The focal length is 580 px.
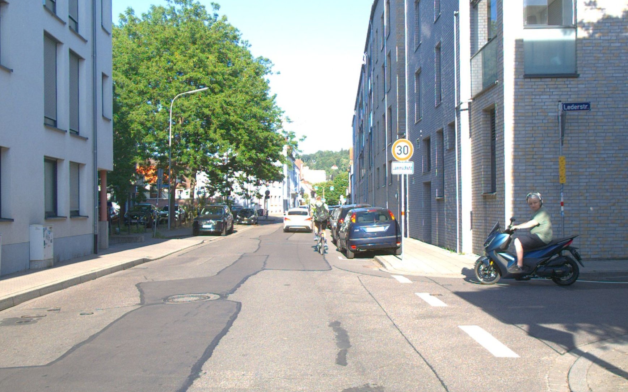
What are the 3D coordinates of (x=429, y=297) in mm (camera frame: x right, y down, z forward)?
(1864, 1556, 9440)

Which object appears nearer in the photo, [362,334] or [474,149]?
[362,334]

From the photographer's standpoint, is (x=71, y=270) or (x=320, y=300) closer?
(x=320, y=300)

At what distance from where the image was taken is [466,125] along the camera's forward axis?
1740cm

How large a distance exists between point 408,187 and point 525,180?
495 inches

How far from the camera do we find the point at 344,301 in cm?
894

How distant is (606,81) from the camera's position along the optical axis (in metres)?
14.4

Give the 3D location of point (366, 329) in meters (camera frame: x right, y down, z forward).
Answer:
(0.62, 1.51, 6.91)

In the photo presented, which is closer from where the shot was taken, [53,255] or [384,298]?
[384,298]

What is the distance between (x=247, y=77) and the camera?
44.7 metres

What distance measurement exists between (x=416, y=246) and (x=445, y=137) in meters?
4.06

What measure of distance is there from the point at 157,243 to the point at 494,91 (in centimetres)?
1498

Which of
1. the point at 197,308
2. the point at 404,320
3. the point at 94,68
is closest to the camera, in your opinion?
the point at 404,320

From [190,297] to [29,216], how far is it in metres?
7.14

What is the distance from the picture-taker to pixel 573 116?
14.4 meters

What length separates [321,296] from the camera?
30.9ft

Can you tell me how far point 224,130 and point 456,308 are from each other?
33.3 metres

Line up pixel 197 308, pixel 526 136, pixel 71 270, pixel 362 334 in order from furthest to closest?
pixel 526 136
pixel 71 270
pixel 197 308
pixel 362 334

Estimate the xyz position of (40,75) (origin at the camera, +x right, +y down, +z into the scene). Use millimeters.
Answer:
(-6947, -2919, 14775)

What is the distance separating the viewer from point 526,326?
709 centimetres

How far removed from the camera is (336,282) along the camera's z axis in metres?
11.2

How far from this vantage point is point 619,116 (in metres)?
14.4

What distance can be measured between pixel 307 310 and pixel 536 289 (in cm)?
449
